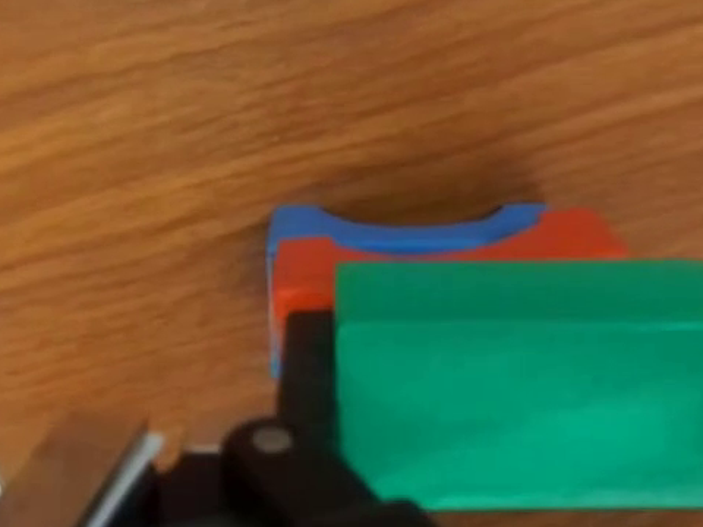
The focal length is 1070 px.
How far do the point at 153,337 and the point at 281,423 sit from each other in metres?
0.117

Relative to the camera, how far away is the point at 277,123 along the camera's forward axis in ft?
0.728

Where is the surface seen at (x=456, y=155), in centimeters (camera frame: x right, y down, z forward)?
(2.2, -2.3, 22.4)

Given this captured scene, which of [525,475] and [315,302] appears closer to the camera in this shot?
[525,475]

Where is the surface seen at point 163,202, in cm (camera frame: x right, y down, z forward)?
(-4.0, -1.3, 22.6)

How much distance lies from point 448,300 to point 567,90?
0.285 ft

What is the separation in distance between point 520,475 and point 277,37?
0.355 feet

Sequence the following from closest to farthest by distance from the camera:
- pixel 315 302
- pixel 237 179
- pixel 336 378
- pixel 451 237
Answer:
pixel 336 378, pixel 315 302, pixel 451 237, pixel 237 179

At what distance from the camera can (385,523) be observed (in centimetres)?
9.8

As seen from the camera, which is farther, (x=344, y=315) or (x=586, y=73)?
(x=586, y=73)

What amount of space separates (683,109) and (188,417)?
0.126 meters

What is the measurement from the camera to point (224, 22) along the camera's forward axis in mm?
216

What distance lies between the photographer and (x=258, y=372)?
238mm

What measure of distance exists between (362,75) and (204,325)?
0.064 metres

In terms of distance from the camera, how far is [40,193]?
0.741 ft

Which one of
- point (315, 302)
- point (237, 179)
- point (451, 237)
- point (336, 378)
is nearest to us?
point (336, 378)

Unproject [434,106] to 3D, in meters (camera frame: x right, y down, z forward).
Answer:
(0.017, -0.033, 0.221)

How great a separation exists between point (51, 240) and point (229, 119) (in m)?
0.046

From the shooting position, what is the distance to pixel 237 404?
0.240 m

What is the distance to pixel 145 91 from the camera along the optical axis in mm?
220

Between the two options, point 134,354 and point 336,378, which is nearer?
point 336,378

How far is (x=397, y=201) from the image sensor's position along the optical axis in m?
0.227

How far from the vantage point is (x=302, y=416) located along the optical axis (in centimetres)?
12.7
